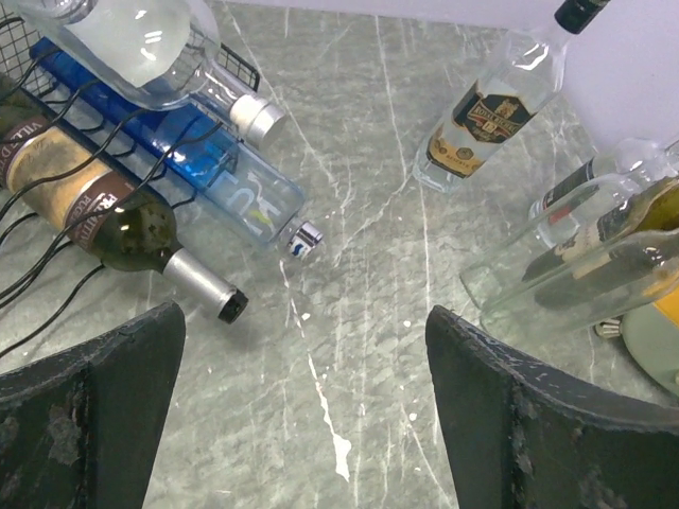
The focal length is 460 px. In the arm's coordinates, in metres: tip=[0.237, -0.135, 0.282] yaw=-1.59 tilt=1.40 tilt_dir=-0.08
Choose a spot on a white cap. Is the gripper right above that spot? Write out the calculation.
White cap: pixel (256, 116)
Going straight down, the gripper lands at: (198, 429)
Gap right in the image ≈ -0.007 m (as if seen from straight overhead; perspective puts the point's pixel right of the landing spot)
Gap up in the image ≈ 0.186 m
Image right, in the arm's axes = (cos(yaw), sin(yaw)) = (cos(-1.59), sin(-1.59)) = (-0.019, -1.000)
Image up, in the arm's axes = (-sin(yaw), cos(yaw)) = (1.000, -0.019)
Move = gap right × image right + gap up × image up = -0.007 × (-0.019, -1.000) + 0.186 × (1.000, -0.019) = (0.186, 0.003) m
Target = tip + move = (0.237, -0.135) + (0.186, 0.003) = (0.423, -0.132) m
Distance to move = √(0.186² + 0.003²) = 0.186 m
Lined up (within 0.02 m)? 0.186 ≥ 0.02, so no
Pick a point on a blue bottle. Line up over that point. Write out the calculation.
Blue bottle: pixel (259, 198)
Going straight down, the gripper lands at: (198, 429)
Gap right in the image ≈ 0.018 m
Gap up in the image ≈ 0.184 m
Image right, in the arm's axes = (cos(yaw), sin(yaw)) = (cos(-1.59), sin(-1.59)) = (-0.019, -1.000)
Image up, in the arm's axes = (-sin(yaw), cos(yaw)) = (1.000, -0.019)
Move = gap right × image right + gap up × image up = 0.018 × (-0.019, -1.000) + 0.184 × (1.000, -0.019) = (0.184, -0.021) m
Target = tip + move = (0.237, -0.135) + (0.184, -0.021) = (0.421, -0.156) m
Distance to move = √(0.184² + (-0.021)²) = 0.185 m
Lined up already (within 0.02 m)? 0.185 ≥ 0.02, so no
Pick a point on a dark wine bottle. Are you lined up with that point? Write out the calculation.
Dark wine bottle: pixel (127, 235)
Going straight down, the gripper lands at: (198, 429)
Gap right in the image ≈ -0.081 m
Gap up in the image ≈ 0.129 m
Image right, in the arm's axes = (cos(yaw), sin(yaw)) = (cos(-1.59), sin(-1.59)) = (-0.019, -1.000)
Image up, in the arm's axes = (-sin(yaw), cos(yaw)) = (1.000, -0.019)
Move = gap right × image right + gap up × image up = -0.081 × (-0.019, -1.000) + 0.129 × (1.000, -0.019) = (0.131, 0.079) m
Target = tip + move = (0.237, -0.135) + (0.131, 0.079) = (0.368, -0.056) m
Distance to move = √(0.131² + 0.079²) = 0.153 m
Lined up (within 0.02 m)? 0.153 ≥ 0.02, so no
